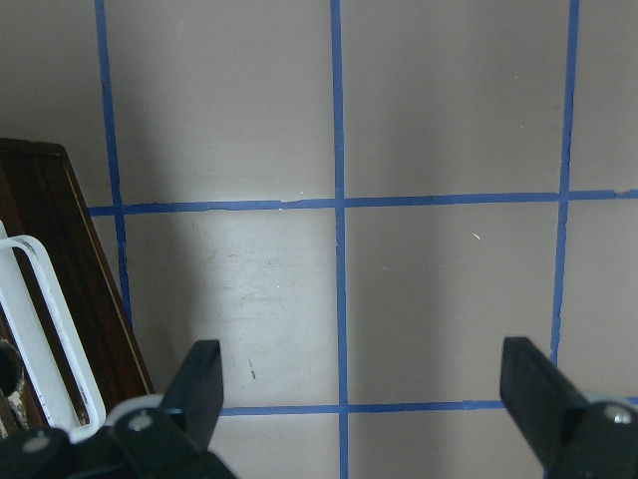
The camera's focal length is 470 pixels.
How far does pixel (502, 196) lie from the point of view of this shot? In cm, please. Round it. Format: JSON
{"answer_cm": 50}
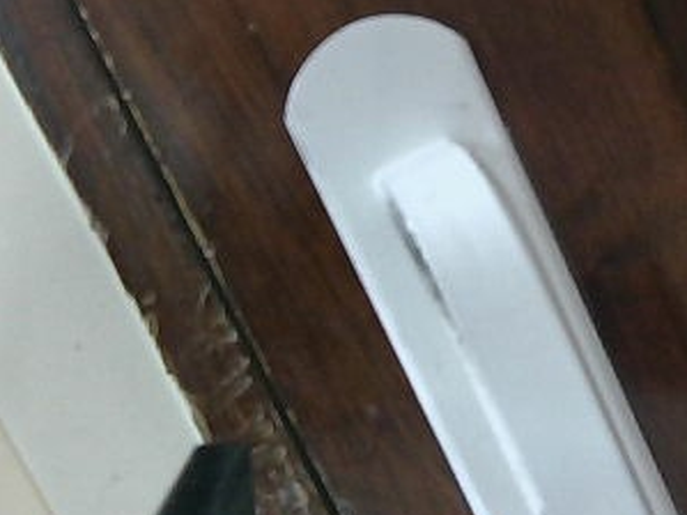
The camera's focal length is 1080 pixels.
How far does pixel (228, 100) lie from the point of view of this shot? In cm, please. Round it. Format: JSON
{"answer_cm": 17}
